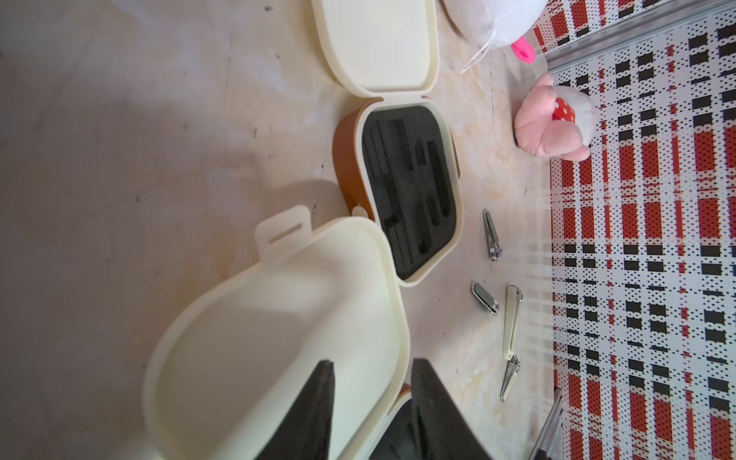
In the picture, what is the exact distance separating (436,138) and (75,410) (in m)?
0.211

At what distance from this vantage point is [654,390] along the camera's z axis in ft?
1.627

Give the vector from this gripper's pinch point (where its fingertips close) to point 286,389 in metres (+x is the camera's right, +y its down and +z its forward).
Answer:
(-0.036, 0.014, 0.014)

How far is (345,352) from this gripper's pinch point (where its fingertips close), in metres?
0.036

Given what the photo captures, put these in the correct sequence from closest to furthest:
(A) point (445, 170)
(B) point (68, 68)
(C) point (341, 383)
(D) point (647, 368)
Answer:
(B) point (68, 68) → (C) point (341, 383) → (A) point (445, 170) → (D) point (647, 368)

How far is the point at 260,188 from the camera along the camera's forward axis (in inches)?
4.33

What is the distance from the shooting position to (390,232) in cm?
15.2

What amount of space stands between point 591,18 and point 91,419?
2.707 ft

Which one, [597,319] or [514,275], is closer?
[514,275]

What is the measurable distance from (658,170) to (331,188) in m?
0.693

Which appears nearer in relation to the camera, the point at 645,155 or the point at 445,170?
the point at 445,170

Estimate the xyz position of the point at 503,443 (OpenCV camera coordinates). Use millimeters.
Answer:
(167, 254, 324)

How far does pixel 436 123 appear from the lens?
193 millimetres

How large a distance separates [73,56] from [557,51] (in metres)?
0.800

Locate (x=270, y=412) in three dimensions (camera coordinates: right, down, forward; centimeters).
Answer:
(-4.0, 7.0, 10.4)

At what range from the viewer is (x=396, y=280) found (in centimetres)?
14.1

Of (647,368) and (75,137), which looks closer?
(75,137)

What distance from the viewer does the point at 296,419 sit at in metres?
0.066

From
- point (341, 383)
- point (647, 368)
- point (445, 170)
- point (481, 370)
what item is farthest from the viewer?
point (647, 368)

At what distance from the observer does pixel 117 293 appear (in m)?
0.079

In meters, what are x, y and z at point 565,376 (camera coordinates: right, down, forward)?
(0.452, 0.324, 0.597)

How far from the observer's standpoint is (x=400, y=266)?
6.27 inches

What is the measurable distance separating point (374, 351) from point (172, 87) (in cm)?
14.0

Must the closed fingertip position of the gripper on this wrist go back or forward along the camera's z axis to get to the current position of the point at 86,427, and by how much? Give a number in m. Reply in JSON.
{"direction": "back", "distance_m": 0.021}

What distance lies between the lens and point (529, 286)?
41.7 centimetres

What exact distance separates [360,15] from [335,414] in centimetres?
18.3

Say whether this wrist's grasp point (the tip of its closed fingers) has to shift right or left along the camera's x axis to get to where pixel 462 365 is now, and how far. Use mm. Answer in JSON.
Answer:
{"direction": "right", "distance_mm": 88}
